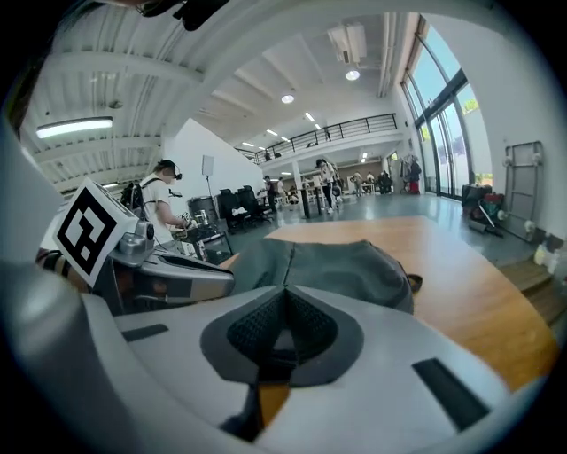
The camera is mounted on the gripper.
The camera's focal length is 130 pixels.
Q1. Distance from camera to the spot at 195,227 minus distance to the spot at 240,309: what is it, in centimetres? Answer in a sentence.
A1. Relative to the camera, the spot at 195,227 is deeper than the spot at 240,309 by 118.5 cm.

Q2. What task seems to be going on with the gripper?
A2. Handling a dark grey-green fabric item

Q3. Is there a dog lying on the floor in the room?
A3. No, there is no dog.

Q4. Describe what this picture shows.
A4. A wide-angle view past a grey gripper shows a dark grey-green fabric item on a wooden tabletop, with a black-and-white square marker on the left and people in a large, bright room with tall windows and an upper level behind.

